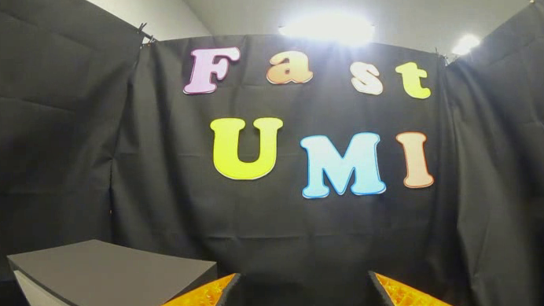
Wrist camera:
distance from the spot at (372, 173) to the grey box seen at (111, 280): 105 cm
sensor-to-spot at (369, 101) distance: 120 cm
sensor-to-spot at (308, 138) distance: 115 cm
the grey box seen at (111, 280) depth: 32 cm
